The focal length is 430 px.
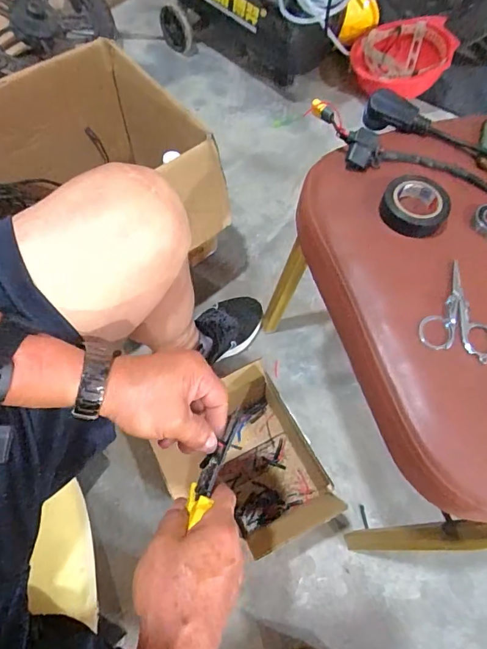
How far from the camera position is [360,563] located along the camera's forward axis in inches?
26.74

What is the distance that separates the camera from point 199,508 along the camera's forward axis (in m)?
0.347

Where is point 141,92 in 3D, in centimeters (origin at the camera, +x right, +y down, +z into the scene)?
(-18.1, -41.4, 76.6)

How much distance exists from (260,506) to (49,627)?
0.382 m

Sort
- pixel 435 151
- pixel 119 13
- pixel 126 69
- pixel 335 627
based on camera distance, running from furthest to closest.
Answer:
pixel 119 13
pixel 126 69
pixel 335 627
pixel 435 151

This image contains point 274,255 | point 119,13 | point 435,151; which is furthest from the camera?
point 119,13

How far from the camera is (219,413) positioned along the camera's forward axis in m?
0.373

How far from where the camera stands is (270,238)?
95.2 centimetres

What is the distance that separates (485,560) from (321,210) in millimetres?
628

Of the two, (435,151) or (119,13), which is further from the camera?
(119,13)

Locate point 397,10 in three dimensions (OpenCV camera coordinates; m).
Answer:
(0.442, -0.902, 1.232)

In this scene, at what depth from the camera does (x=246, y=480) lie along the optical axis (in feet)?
2.371

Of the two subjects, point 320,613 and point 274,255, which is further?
point 274,255

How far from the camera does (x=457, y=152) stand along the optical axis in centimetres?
44.0

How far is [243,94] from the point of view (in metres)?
1.137

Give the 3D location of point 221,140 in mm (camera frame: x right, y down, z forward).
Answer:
(-54, -462, 1079)

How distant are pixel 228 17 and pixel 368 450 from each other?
1.074 meters

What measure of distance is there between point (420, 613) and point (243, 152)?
3.275 ft

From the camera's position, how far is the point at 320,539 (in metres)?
0.693

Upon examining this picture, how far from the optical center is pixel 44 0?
1.138 m

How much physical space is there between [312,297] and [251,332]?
15.2cm

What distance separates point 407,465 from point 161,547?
0.201 meters

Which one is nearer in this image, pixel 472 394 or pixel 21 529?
pixel 472 394
